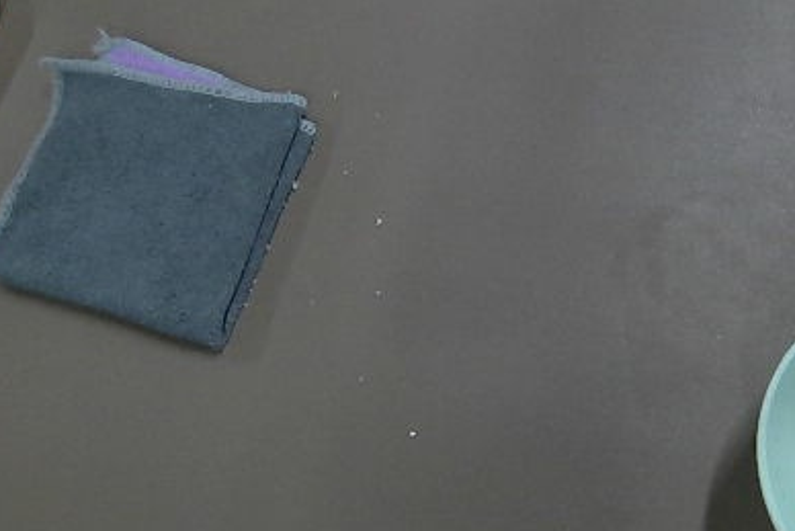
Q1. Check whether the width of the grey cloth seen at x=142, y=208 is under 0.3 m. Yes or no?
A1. Yes

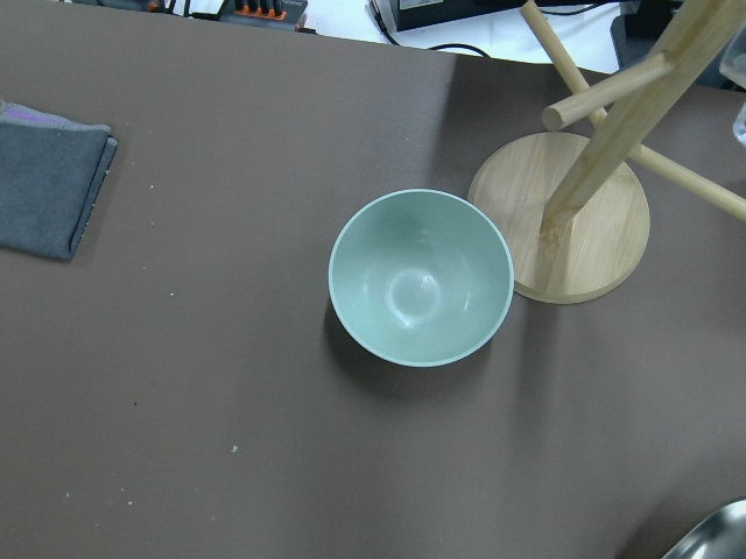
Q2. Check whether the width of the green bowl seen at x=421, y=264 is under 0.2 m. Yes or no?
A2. Yes

